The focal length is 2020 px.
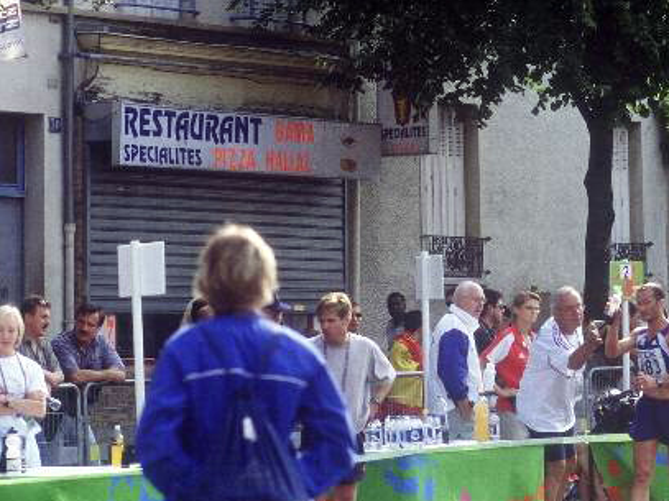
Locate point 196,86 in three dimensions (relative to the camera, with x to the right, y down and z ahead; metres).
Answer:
(-1.57, -1.87, 22.99)

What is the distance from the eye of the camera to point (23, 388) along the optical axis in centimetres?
1187

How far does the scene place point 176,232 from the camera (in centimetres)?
2296

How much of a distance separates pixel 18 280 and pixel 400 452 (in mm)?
9581

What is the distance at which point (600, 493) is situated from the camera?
16.3 meters

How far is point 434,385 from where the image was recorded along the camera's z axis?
14607mm

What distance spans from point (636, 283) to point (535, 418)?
824cm

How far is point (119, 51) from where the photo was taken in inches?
869

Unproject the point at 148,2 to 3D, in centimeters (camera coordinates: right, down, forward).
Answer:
(-210, -281, 2287)

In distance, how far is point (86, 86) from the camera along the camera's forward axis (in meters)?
21.9

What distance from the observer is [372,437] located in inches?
524

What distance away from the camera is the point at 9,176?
2185cm

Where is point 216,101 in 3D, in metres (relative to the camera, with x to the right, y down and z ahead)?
(-1.36, -1.71, 23.17)

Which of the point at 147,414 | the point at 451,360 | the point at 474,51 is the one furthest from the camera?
the point at 474,51

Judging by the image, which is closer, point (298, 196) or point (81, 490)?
point (81, 490)

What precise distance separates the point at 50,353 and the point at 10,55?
2.87 meters

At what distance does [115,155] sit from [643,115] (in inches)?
241

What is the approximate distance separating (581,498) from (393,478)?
342 centimetres

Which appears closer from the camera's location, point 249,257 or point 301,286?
point 249,257

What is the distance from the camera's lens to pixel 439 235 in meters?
26.4

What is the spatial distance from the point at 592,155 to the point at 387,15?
117 inches

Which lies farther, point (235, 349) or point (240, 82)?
point (240, 82)

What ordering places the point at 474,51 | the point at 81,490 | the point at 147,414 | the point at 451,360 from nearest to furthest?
the point at 147,414 → the point at 81,490 → the point at 451,360 → the point at 474,51
